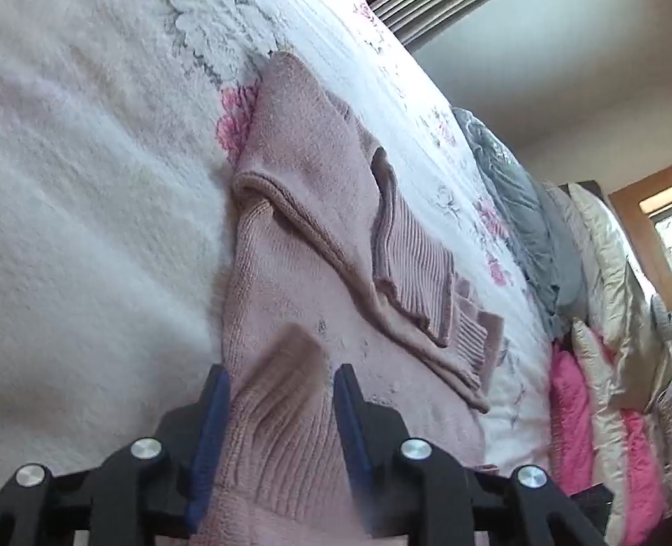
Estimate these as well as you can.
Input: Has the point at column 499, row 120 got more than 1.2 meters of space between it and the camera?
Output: Yes.
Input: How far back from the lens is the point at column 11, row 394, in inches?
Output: Around 3.6 inches.
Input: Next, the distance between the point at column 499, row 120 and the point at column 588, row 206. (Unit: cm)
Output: Around 99.4 centimeters.
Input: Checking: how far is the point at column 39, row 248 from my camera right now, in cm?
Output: Around 11.5 centimeters.
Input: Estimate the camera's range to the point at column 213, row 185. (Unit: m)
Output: Around 0.217 meters.
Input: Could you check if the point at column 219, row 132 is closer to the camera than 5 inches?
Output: No.
